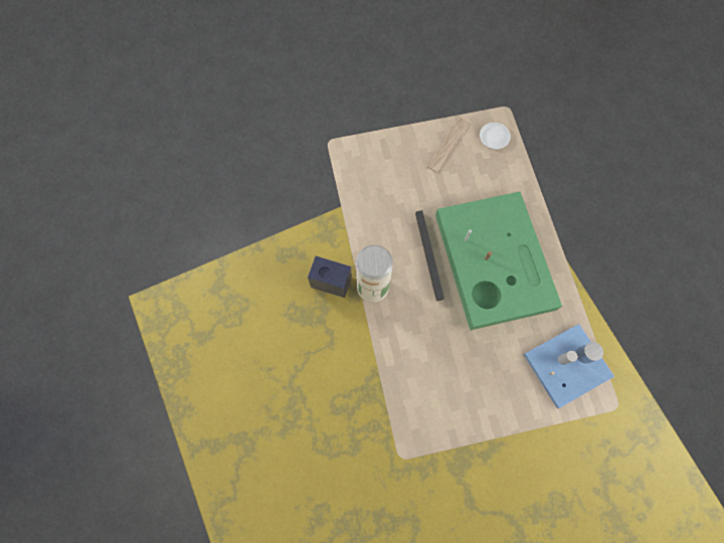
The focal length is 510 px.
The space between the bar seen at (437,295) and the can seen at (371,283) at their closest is 7.3 centimetres.
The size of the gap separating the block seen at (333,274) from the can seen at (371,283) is 1.3 centimetres.
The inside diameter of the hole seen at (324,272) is 1.9 centimetres.
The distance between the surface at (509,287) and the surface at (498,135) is 30.4 centimetres.
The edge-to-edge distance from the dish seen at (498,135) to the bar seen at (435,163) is 2.6 centimetres.
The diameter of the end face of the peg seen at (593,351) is 2.8 centimetres.
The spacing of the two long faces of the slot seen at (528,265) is 2.1 centimetres.
